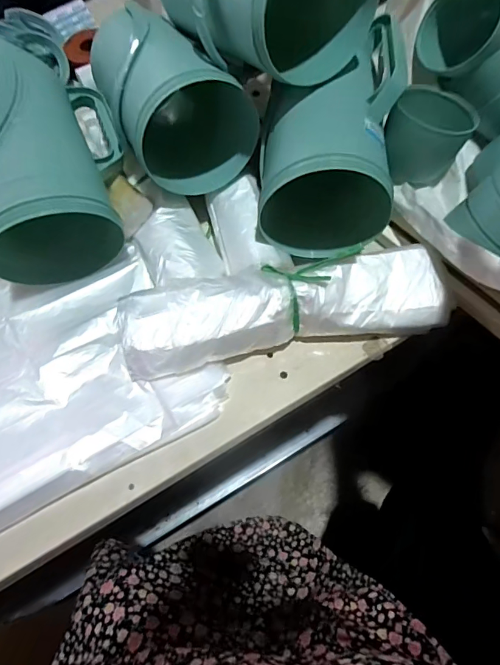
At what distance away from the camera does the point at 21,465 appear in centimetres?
49.4

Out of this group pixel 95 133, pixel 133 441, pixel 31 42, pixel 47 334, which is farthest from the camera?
pixel 31 42

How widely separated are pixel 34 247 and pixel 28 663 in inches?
19.99

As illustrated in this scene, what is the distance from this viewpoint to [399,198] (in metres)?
0.591

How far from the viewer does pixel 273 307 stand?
1.695ft

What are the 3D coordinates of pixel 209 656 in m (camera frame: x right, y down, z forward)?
(-0.042, 0.333, 0.448)

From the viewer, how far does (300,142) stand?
52.9 centimetres

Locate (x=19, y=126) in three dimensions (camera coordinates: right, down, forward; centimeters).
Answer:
(-27.8, -25.0, 51.7)

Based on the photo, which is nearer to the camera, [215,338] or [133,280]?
[215,338]

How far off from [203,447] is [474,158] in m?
0.533

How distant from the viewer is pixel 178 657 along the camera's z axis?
452mm

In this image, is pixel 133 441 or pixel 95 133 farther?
pixel 95 133

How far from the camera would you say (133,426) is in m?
0.512

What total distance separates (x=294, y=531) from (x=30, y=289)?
553mm

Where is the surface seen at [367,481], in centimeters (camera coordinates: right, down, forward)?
(28.6, 36.2, 107.3)

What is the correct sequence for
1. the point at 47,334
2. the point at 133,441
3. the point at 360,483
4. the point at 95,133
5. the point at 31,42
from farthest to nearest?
1. the point at 360,483
2. the point at 31,42
3. the point at 95,133
4. the point at 47,334
5. the point at 133,441

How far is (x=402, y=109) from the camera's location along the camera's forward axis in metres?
0.544

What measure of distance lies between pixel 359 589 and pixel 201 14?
2.345 feet

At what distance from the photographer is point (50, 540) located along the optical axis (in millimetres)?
489

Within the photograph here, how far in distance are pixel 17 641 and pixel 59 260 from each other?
0.470 m

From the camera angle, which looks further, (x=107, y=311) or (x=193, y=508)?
(x=193, y=508)

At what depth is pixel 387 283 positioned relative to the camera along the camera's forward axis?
55.1 cm

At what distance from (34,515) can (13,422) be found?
110 millimetres
